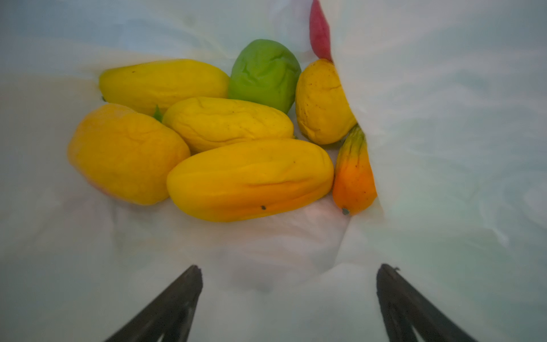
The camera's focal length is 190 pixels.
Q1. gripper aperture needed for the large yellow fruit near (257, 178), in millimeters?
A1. 54 millimeters.

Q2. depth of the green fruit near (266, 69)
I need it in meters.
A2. 0.164 meters.

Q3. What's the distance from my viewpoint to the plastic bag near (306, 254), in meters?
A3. 0.148 meters.

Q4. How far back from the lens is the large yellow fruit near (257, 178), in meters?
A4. 0.130 meters.

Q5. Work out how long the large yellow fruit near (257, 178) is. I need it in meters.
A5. 0.119 meters.

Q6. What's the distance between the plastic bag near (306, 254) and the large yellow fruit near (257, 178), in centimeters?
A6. 6.9 centimeters.

